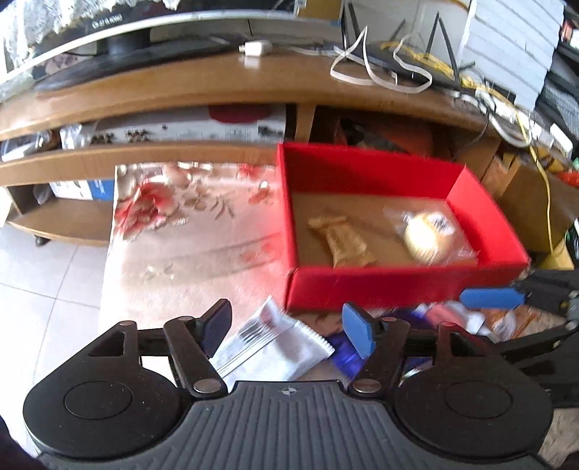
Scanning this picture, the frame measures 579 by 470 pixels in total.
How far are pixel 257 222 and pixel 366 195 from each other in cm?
15.6

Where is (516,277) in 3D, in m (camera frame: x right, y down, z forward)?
(0.270, 0.041, 0.234)

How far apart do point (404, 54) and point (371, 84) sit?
0.863 feet

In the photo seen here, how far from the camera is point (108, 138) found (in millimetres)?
327

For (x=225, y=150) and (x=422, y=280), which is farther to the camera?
(x=225, y=150)

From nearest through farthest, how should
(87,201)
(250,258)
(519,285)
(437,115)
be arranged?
(519,285), (250,258), (437,115), (87,201)

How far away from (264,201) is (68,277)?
54.1 centimetres

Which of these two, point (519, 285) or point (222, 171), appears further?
point (222, 171)

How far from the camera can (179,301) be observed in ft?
0.755

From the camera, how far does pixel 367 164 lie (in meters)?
0.327

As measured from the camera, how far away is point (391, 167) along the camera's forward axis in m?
0.330

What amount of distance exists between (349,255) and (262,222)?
0.344 ft

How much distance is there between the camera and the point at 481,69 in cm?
50.4

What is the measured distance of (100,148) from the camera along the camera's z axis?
0.999 feet

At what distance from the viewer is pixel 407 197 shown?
36.6cm

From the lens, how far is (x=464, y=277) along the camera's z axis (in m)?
0.213

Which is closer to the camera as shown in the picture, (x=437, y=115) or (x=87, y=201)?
(x=437, y=115)

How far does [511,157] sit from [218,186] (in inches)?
22.65

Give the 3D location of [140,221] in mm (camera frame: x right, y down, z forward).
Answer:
(-174, -26, 284)

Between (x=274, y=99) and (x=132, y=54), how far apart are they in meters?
0.405

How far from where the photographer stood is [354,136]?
426mm

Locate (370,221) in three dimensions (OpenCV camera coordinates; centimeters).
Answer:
(10.2, -2.7, 32.7)

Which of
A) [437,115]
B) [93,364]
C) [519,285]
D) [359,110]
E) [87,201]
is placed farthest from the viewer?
[87,201]
